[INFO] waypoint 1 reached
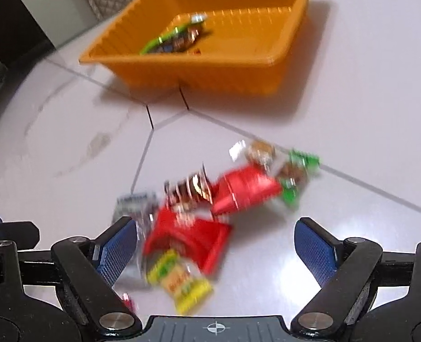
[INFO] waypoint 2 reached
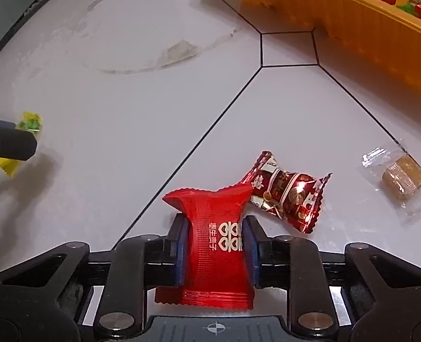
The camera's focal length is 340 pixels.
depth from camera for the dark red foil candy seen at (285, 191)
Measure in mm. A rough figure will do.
Close to 174mm.
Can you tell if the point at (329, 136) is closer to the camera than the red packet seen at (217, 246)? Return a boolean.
False
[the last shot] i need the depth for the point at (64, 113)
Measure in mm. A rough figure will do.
Its depth is about 269mm.
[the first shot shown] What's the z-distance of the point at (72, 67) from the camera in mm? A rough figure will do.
It's 543mm away.
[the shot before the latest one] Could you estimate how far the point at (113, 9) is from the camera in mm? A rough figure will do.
Maybe 1114mm.
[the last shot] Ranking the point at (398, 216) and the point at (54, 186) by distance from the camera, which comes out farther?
The point at (54, 186), by depth.
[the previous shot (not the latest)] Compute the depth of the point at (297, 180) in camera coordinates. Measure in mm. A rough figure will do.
Looks like 258mm.
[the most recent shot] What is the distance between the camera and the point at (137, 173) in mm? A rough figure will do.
Depth: 221mm.
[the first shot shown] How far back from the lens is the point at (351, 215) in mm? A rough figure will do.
Roughly 240mm.
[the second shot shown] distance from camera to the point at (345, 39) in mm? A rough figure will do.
The point at (345, 39) sits about 241mm away.
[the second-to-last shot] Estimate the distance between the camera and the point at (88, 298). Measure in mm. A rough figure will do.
Estimated at 66mm.
